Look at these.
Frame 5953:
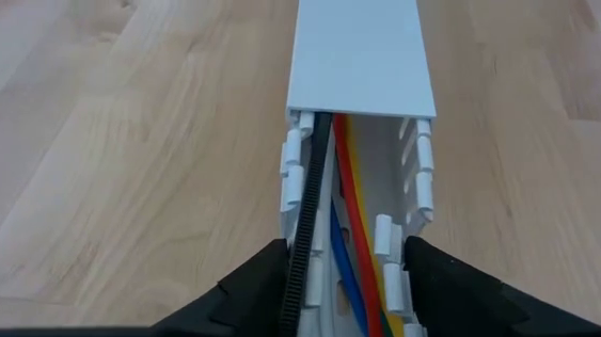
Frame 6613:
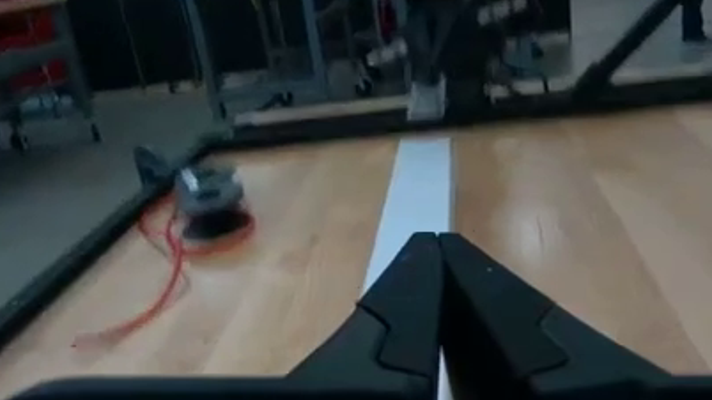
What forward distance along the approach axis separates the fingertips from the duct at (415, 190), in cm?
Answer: 34.1 centimetres
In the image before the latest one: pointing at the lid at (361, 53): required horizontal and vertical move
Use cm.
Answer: 0.4 centimetres right, then 6.1 centimetres up
